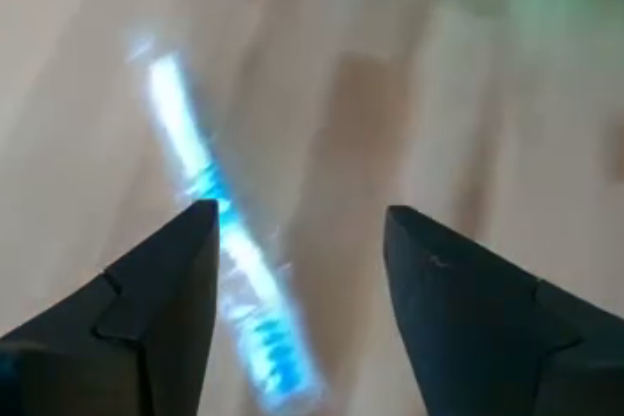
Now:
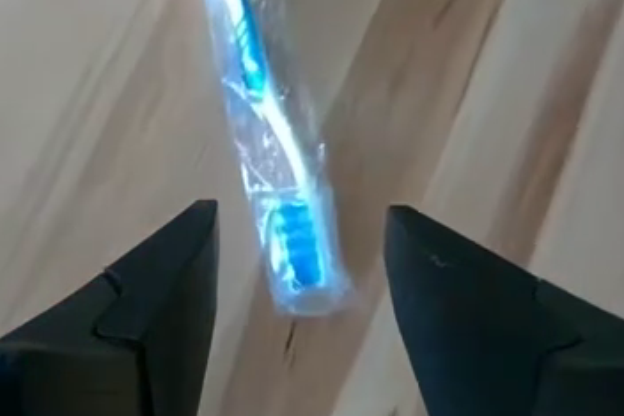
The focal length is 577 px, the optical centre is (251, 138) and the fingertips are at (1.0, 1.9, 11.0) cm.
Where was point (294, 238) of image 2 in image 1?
[272, 350]
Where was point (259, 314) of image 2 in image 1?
out of view
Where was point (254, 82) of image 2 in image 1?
[223, 215]
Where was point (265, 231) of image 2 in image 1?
[244, 349]
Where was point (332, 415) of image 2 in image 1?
out of view
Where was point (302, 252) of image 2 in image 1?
[280, 362]
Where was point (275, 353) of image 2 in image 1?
out of view
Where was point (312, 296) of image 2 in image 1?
[293, 401]
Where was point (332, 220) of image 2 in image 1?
[304, 328]
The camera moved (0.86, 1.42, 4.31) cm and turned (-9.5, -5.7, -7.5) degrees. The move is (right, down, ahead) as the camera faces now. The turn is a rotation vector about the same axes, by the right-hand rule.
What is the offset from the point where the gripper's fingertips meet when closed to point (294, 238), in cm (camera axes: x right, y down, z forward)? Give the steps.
Same point in image 1: (272, 350)
Lens distortion: small, but the shift is too small to rely on once the turn is undone
Depth by eye ≈ 19.0 cm
Right of the camera = (x - centre x) * depth / focal length = (294 - 251) * 19.0 / 577 = 1.4 cm
Down from the camera = (y - centre y) * depth / focal length = (238 - 138) * 19.0 / 577 = 3.3 cm
From the fingertips = (right, down, depth) - fingertips = (1.4, 3.3, 19.0) - (1.0, 1.9, 11.0) = (0.4, 1.4, 8.0) cm
Is that point where the fingertips would close? no
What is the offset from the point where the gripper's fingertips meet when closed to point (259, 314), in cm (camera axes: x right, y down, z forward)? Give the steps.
Same point in image 1: out of view, so can't triangulate
Depth by eye ≈ 19.7 cm
Right of the camera = (x - centre x) * depth / focal length = (259 - 251) * 19.7 / 577 = 0.3 cm
Down from the camera = (y - centre y) * depth / focal length = (314 - 138) * 19.7 / 577 = 6.0 cm
From the fingertips = (right, down, depth) - fingertips = (0.3, 6.0, 19.7) - (1.0, 1.9, 11.0) = (-0.7, 4.1, 8.7) cm
Is that point where the fingertips would close? no
